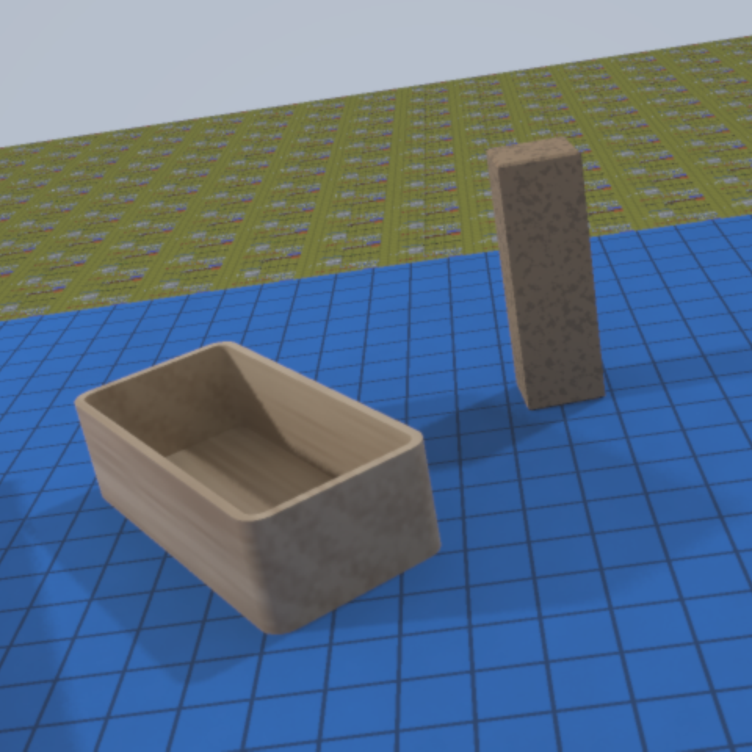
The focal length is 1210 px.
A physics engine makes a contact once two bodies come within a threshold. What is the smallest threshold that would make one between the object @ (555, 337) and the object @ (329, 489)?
5.9 cm

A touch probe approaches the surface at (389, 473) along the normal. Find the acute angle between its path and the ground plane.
0 deg

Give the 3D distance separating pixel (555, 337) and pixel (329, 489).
10.3 cm

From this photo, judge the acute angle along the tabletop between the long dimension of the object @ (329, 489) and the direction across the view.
56 deg

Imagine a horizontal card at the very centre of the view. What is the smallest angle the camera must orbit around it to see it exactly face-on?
67 deg

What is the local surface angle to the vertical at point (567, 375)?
0 deg

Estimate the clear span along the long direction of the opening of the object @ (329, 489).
9.9 cm

